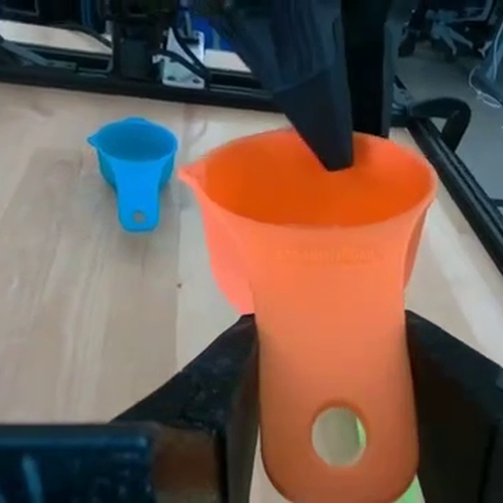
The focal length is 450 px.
At a constant speed, which of the orange measuring cup located at (334,250) or the blue cup located at (136,144) would the camera reach later if heading straight for it?
A: the orange measuring cup
B: the blue cup
B: the blue cup
If you numbered the orange measuring cup located at (334,250) and the blue cup located at (136,144) from left to right, which would get number 1: the blue cup located at (136,144) or the orange measuring cup located at (334,250)?
A: the blue cup
B: the orange measuring cup
A: the blue cup
Splitting the photo down the middle, which half would be wrong to throw away if the blue cup located at (136,144) is needed, left or right?
A: right
B: left
B: left
Which fits the blank to make this false, closer to or farther from: 'the orange measuring cup located at (334,250) is ___ the camera than the blue cup located at (136,144)'?
A: farther from
B: closer to
A: farther from
